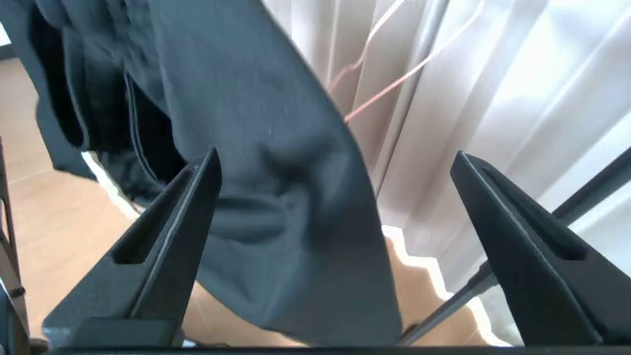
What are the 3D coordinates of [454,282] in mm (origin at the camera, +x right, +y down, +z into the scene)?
(537, 401, 1211)

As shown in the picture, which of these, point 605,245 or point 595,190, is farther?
point 605,245

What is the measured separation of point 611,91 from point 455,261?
2.521 ft

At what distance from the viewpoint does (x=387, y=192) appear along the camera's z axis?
1310mm

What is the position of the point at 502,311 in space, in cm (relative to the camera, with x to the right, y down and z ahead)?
(64.0, 45.2, 106.6)

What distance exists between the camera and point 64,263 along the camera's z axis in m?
1.252

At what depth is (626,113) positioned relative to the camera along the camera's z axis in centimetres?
55.5

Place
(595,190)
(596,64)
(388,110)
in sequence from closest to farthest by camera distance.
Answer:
(595,190)
(596,64)
(388,110)

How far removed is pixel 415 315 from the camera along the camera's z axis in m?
1.207

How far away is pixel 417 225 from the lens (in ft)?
4.173

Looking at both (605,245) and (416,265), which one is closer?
(605,245)

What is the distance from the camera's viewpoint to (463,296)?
510 millimetres

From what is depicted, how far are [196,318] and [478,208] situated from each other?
1239 mm

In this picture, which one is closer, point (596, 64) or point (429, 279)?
point (596, 64)

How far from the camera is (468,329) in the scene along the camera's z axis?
118.1 centimetres

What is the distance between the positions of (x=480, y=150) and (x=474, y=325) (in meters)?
0.726

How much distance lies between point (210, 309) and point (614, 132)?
126.2cm

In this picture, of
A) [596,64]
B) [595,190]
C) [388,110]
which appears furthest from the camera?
[388,110]

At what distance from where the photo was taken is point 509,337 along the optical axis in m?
1.080

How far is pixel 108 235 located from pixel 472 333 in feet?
5.029

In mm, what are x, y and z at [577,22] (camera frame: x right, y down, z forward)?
(472, -279, 561)

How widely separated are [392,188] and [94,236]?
4.222 feet

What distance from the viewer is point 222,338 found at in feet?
3.672
